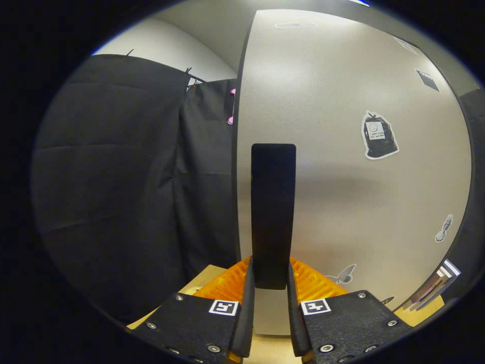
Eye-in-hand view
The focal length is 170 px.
Determine whether the cabinet door at x=349, y=192 or point x=176, y=245 is closer to the camera. Answer in a sentence.
Between the cabinet door at x=349, y=192 and point x=176, y=245, the one more in the foreground is the cabinet door at x=349, y=192.
how far apart the cabinet door at x=349, y=192 and point x=211, y=232
Report lengths in centimeters. Answer in a sentence.
From the cabinet door at x=349, y=192 to point x=211, y=232 it is 99.8 centimeters.
Please report the distance between the lens and point x=353, y=187. Report lengths in centimeters. Answer in a sentence.
The distance from the camera to point x=353, y=187 is 12.2 centimeters.
Next: point x=211, y=232 or point x=401, y=205, which is closer to the camera? Answer in a sentence.
Comparing point x=211, y=232 with point x=401, y=205, the nearer to the camera is point x=401, y=205.
